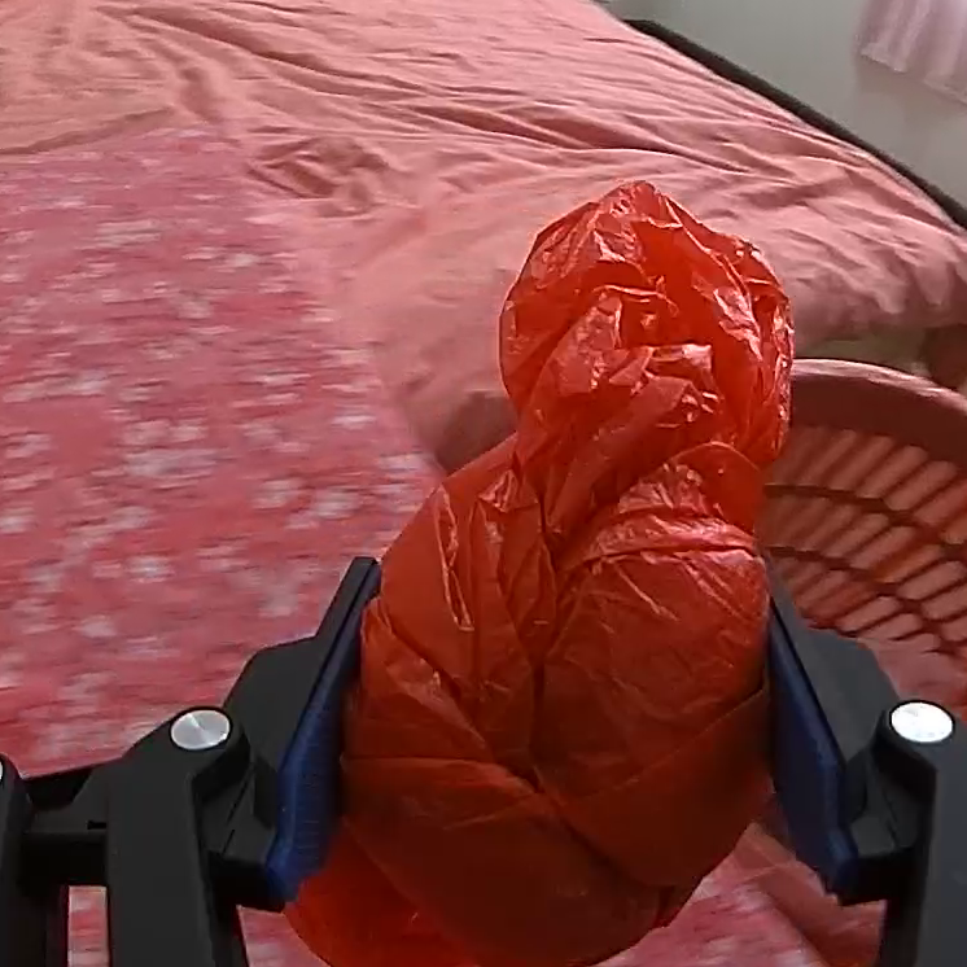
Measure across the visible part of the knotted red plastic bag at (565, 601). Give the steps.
Actual span ≈ 4.9 cm
Edges: (386, 555), (764, 652)
Apparent span = √((764 − 386)² + (652 − 555)²) = 390 px
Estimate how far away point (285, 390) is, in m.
0.288
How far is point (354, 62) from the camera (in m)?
1.256
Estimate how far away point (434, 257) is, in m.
0.802
